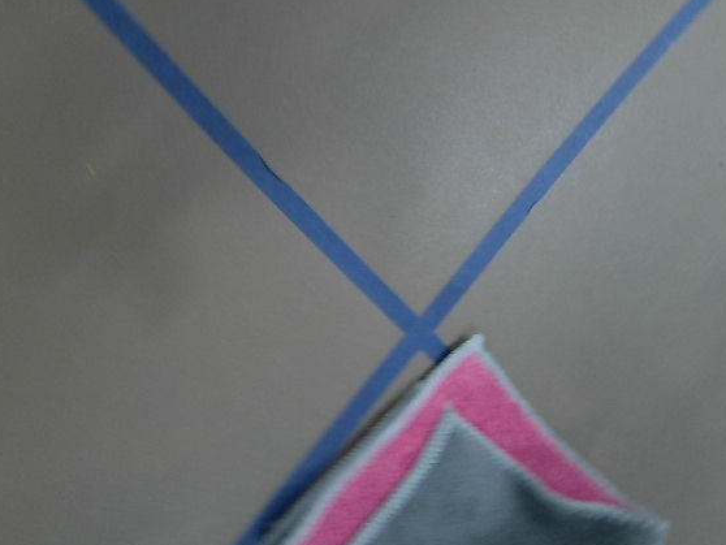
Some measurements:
need distance the surface at (173, 455) to the surface at (560, 211)
Measure in cm. No need to be exact.
That's roughly 21 centimeters.
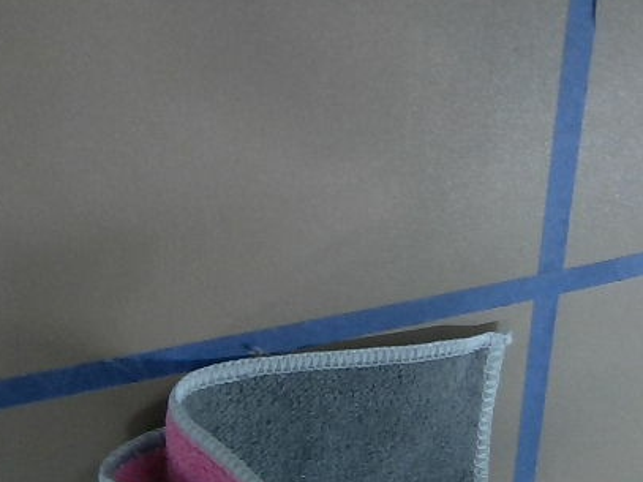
need distance the surface at (261, 2) to the surface at (503, 222)
Measure in cm. No need to be exact.
That's roughly 10 centimeters.
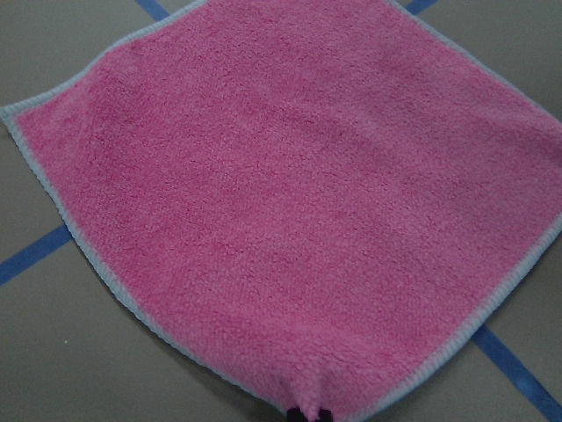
need distance the surface at (183, 378) to the surface at (49, 35)
Measure in cm. No need to be exact.
That's roughly 22 centimeters.
